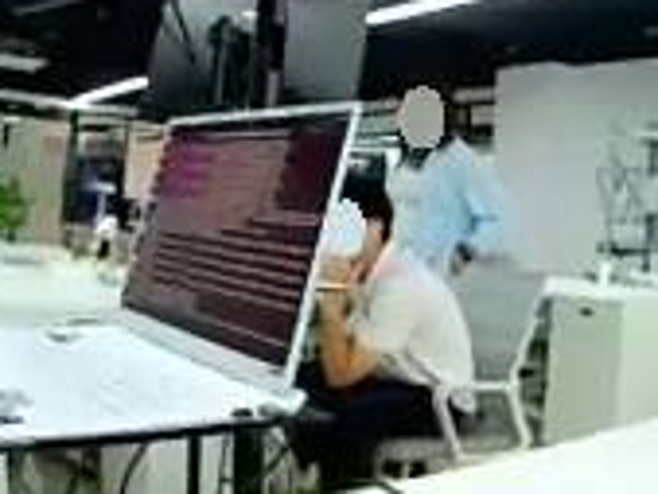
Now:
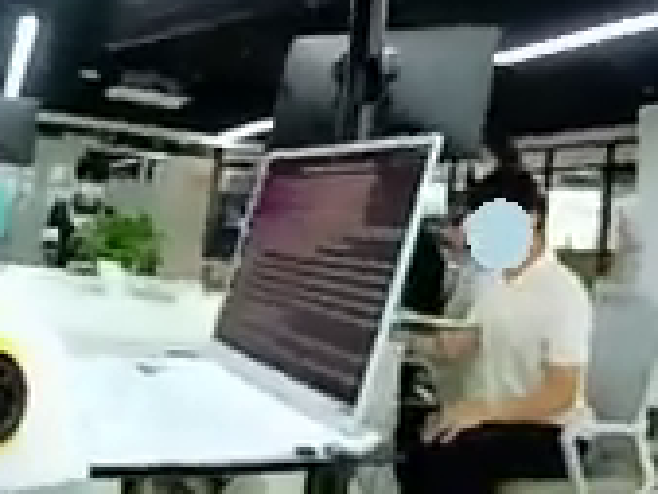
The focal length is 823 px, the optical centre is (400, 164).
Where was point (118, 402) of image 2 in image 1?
[41, 373]
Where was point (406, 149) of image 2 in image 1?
[321, 117]
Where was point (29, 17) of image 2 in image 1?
out of view
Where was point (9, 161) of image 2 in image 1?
out of view
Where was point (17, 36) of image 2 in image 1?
out of view
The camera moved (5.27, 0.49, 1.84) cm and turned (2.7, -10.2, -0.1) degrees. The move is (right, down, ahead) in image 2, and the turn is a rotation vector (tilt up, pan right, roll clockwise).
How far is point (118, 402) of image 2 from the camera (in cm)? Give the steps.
Match in image 1: (41, 373)
Lens distortion: too large to triangulate
Depth ≈ 63.4 cm
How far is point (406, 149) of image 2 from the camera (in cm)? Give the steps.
Match in image 1: (321, 117)
Lens distortion: small
Without the rotation = (321, 117) rotated by (-2.7, 10.2, 0.1) degrees = (468, 156)
Parallax in x = 468 - 406 = 62 px
Pixels from centre = 468 - 400 = 68 px
Depth = (focal length * move right - pixels from centre * move ahead) / parallax = (823 * 5.27 - 68 * 1.84) / 62 = (4337.21 - 125.12) / 62 = 4212.09 / 62 = 67.9 cm
